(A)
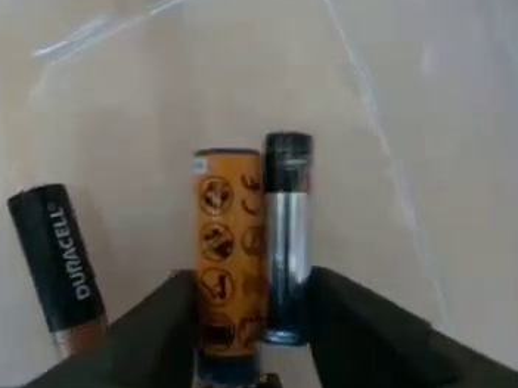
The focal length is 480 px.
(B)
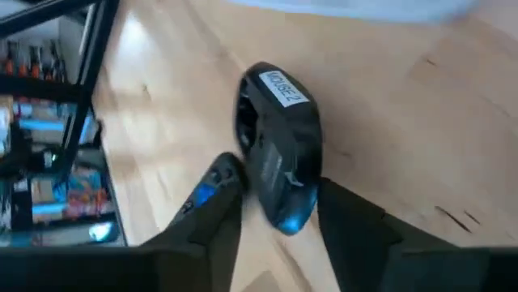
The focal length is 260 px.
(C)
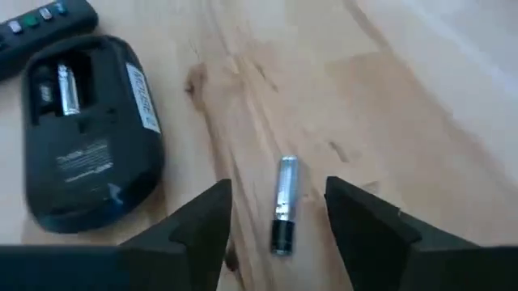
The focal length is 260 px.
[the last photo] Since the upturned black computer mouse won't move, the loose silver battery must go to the left in the image to meet it.
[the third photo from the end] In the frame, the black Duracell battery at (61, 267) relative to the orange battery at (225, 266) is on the left.
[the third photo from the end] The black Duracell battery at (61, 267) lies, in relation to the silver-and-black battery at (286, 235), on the left side of it in the image.
